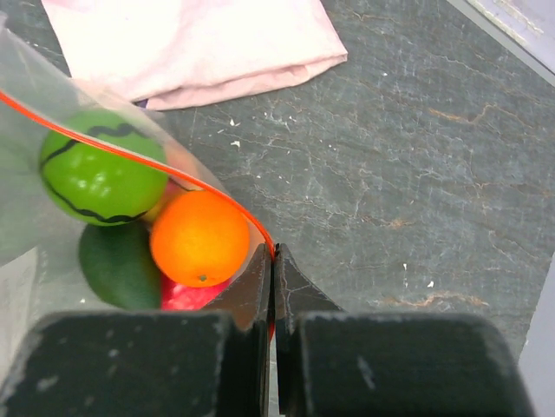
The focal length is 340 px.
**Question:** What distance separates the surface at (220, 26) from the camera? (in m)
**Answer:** 0.367 m

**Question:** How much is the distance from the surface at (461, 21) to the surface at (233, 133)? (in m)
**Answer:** 0.387 m

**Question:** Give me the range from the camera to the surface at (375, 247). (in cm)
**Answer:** 43.2 cm

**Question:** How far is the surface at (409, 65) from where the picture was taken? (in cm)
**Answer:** 46.4 cm

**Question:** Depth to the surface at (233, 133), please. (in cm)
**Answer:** 39.3 cm

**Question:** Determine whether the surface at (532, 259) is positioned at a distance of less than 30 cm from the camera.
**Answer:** no

